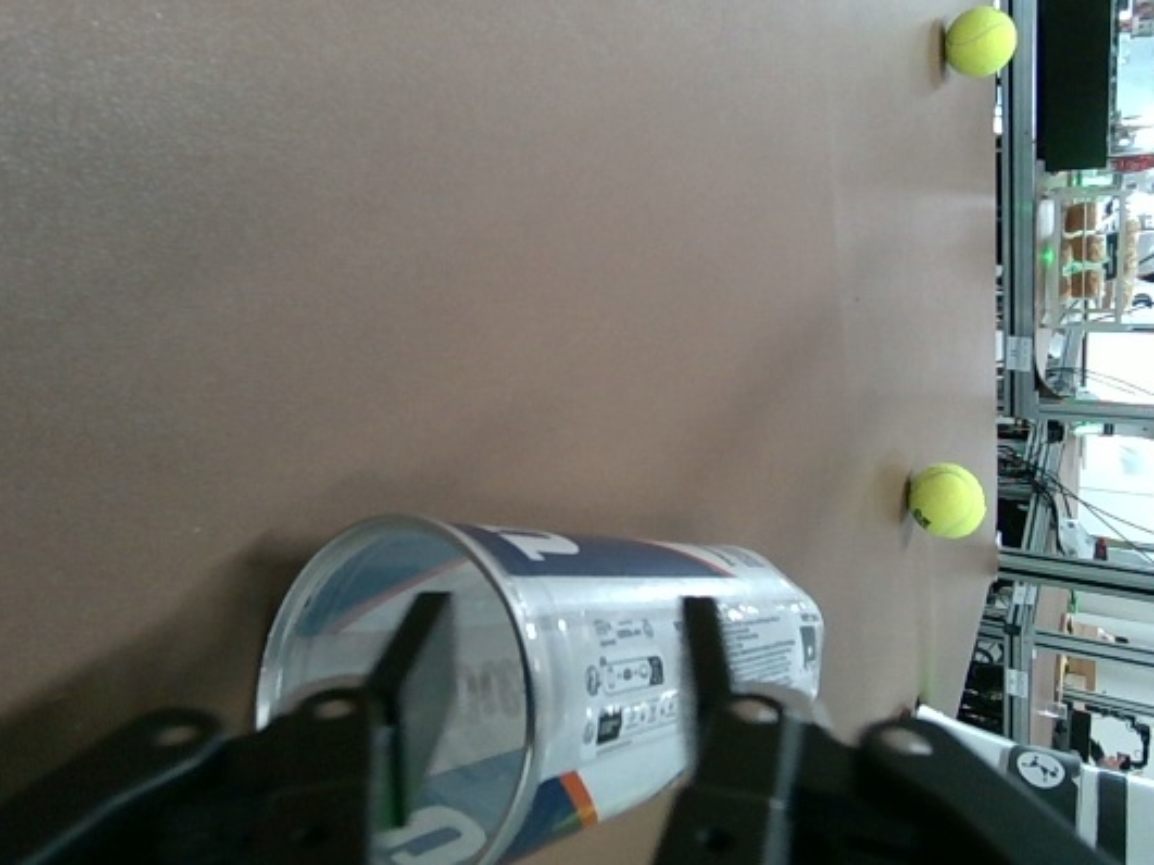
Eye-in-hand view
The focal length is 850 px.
Query: Find the true width of the ball at (983,38). Use centimetres.
Result: 6.4 centimeters.
Query: Quick one: depth of the can at (566,729)? Use centimetres.
Result: 16.4 centimeters.
Query: What is the depth value of the ball at (983,38)? Use centimetres.
Result: 81.7 centimeters.
